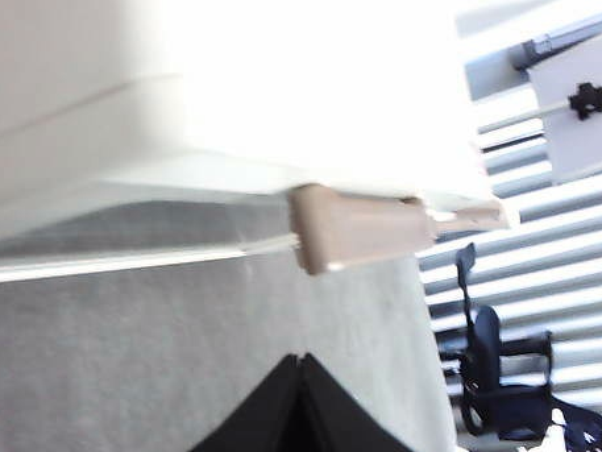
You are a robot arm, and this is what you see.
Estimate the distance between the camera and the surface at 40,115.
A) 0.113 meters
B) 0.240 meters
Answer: A) 0.113 meters
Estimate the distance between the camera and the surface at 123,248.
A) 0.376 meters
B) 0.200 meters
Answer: A) 0.376 meters
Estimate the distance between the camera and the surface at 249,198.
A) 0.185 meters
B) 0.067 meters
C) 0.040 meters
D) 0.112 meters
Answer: A) 0.185 meters
